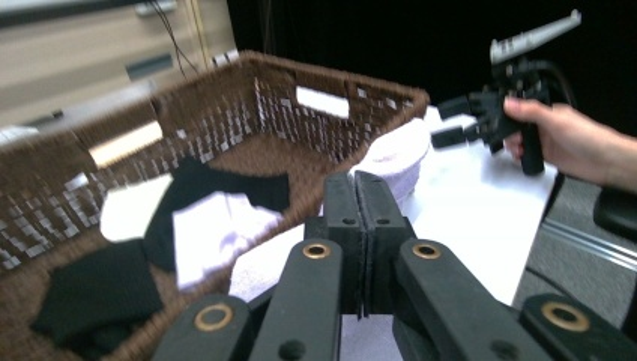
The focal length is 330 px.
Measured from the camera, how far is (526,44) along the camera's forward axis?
1.120ft

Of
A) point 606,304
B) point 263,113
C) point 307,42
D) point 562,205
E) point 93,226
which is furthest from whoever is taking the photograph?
point 307,42

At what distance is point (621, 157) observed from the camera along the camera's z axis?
1.021ft

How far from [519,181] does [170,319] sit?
409 millimetres

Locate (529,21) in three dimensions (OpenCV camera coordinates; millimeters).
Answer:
(673, -500, 1021)

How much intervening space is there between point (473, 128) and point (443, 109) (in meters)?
0.103

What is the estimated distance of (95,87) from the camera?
135.7cm

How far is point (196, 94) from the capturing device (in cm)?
39.9

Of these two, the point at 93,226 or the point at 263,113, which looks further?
the point at 263,113

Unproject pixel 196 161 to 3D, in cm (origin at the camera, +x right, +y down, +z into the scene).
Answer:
(-13.6, -2.0, 36.5)

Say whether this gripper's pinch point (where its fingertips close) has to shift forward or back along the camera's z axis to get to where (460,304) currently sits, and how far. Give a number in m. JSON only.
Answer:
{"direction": "back", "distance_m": 0.058}

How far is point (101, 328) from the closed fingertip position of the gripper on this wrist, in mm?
243

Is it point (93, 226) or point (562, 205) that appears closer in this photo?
point (93, 226)

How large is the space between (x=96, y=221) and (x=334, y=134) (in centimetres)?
28.7

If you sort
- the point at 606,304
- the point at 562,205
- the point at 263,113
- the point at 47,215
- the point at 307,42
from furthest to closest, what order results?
the point at 307,42, the point at 562,205, the point at 606,304, the point at 263,113, the point at 47,215

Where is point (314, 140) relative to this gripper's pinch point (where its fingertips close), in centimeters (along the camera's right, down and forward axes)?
(-1.4, -6.0, 32.9)

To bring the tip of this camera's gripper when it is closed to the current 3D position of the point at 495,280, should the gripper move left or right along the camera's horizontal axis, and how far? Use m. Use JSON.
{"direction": "right", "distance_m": 0.149}

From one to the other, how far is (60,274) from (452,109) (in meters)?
0.482

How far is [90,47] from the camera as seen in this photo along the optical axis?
128.3 centimetres

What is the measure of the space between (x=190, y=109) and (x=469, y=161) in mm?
367

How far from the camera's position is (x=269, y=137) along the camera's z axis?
18.99 inches

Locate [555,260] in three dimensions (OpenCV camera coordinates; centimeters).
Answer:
(77.5, 26.4, 105.0)

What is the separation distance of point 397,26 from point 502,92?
42.12 inches

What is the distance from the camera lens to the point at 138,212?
1.129 ft

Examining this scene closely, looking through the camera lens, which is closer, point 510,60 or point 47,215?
point 47,215

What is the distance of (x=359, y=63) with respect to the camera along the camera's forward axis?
59.28 inches

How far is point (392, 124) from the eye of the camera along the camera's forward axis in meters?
0.278
